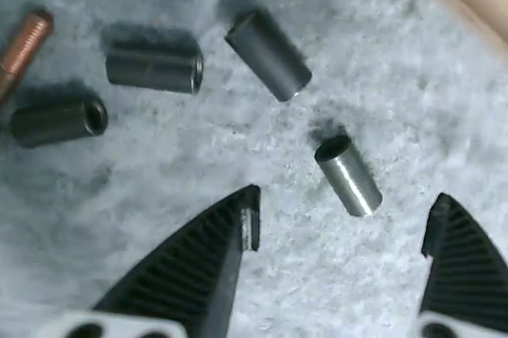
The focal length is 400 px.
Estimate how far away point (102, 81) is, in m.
0.174
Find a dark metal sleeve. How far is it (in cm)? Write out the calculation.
Pixel: (256, 37)
Opposite edges: (241, 20), (300, 89)
Size in the image = sqrt((300 - 241)^2 + (89 - 20)^2) = 91 px
Actual size: about 3.4 cm
Depth = focal length * actual size / size in the image = 400 * 3.4 / 91 = 14.9 cm
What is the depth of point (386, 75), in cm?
16.8
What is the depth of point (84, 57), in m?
0.169
